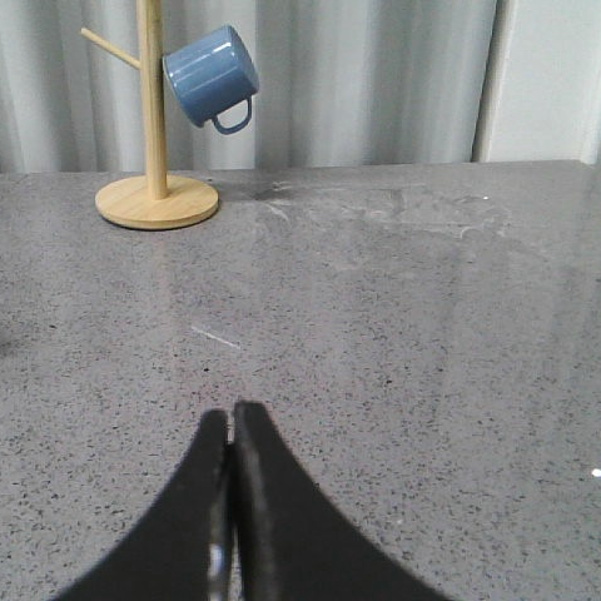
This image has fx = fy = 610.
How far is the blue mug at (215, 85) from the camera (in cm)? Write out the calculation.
Physical span: about 7.7 cm
Endpoints: (181, 104), (253, 66)
Span in the image = sqrt((253 - 181)^2 + (104 - 66)^2) = 81 px
Depth = focal length * physical span / span in the image = 610 * 7.7 / 81 = 58.0 cm
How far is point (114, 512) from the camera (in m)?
0.29
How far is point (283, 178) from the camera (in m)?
0.73
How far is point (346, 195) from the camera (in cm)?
67.3
